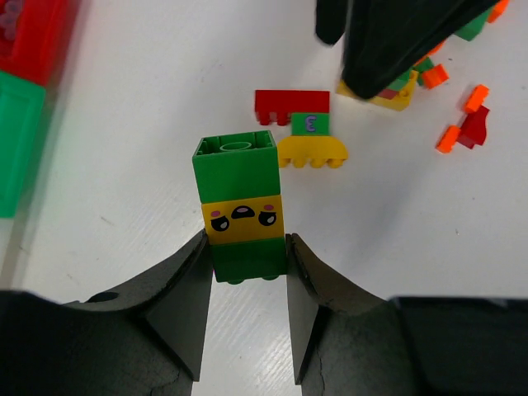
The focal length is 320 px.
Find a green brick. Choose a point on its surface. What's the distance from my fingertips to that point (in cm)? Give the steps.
Where the fingertips would meet: at (250, 238), depth ≈ 14.9 cm
Green brick: at (235, 165), depth ≈ 12.0 cm
Ahead = object depth - fingertip depth = 12.0 - 14.9 = -2.9 cm
Right of the fingertips ≈ -0.4 cm
Down from the fingertips ≈ -3.1 cm
Distance = √(ahead² + right² + down²) = √((-2.9)² + (-0.4)² + (-3.1)²) = 4.3 cm
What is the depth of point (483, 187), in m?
0.291
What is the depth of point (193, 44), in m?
0.310
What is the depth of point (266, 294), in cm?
29.8
